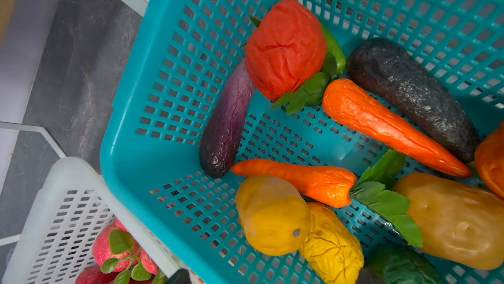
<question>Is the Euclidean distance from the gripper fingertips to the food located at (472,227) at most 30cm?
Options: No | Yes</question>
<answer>Yes</answer>
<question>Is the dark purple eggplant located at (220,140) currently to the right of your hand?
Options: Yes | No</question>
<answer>No</answer>
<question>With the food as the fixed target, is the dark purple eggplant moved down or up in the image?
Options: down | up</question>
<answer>down</answer>
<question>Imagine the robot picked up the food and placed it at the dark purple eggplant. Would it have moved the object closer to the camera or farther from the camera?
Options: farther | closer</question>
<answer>farther</answer>
